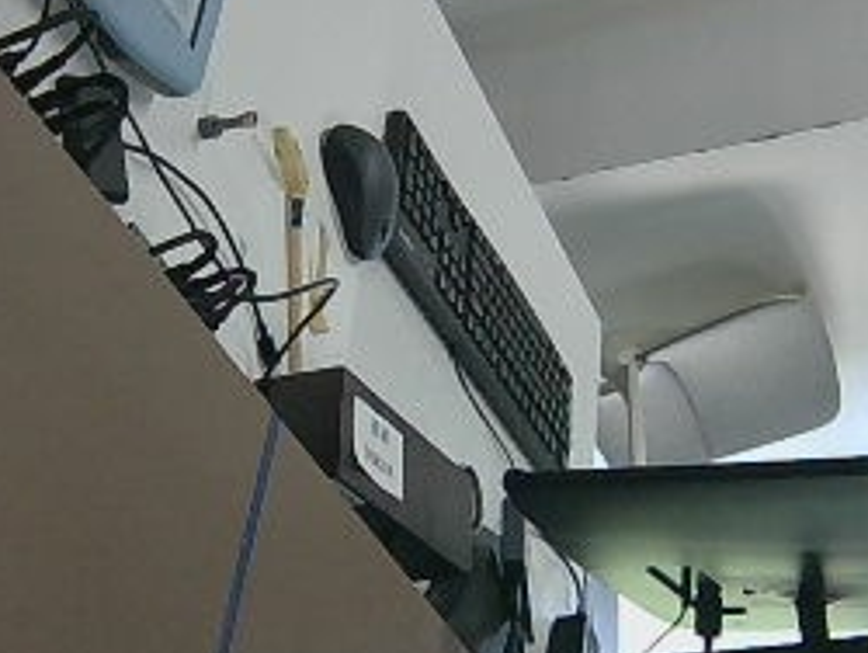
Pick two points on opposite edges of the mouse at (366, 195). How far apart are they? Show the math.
Actual size ~ 10.5 cm
Edges: (346, 126), (383, 252)
Apparent size = sqrt((383 - 346)**2 + (252 - 126)**2) = 131 px
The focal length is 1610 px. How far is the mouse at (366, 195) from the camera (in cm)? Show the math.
Depth = focal length * actual size / apparent size = 1610 * 10.5 / 131 = 129.0 cm
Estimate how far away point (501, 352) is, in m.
1.513
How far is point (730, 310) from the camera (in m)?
2.733
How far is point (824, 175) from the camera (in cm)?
243.9
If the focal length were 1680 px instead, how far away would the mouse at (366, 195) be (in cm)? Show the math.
Depth = focal length * actual size / apparent size = 1680 * 10.5 / 131 = 134.7 cm
